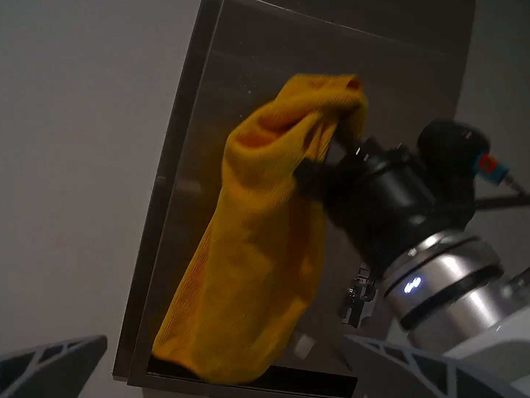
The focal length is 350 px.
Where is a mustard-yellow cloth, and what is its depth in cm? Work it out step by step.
Position in the image: (248, 284)
Edge pixels: (216, 205), (323, 244)
Size in the image = √((323 - 216)² + (244 - 205)²) = 114 px
True size ≈ 9.8 cm
Depth = focal length · true size / size in the image = 350 · 9.8 / 114 = 30.1 cm
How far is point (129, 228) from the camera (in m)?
0.40
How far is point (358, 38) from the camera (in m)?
0.36
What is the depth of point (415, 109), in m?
0.39
